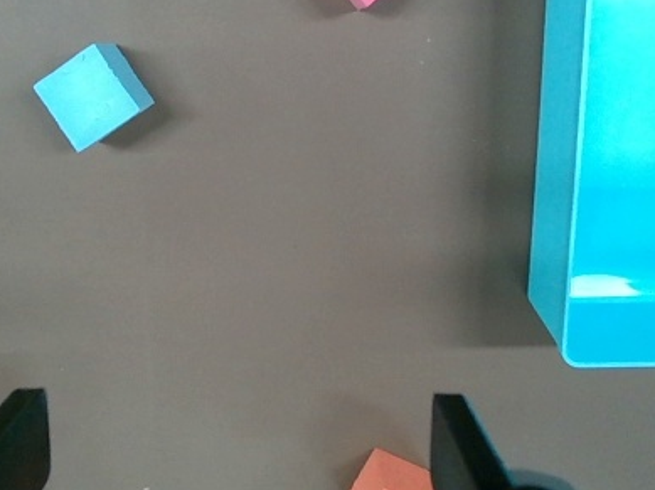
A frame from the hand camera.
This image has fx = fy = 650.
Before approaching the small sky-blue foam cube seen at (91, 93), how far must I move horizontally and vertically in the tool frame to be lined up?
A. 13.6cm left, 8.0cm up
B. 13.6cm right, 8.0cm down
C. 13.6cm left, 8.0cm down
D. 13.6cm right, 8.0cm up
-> A
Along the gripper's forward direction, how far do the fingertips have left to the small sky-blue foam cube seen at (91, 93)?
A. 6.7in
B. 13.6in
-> B
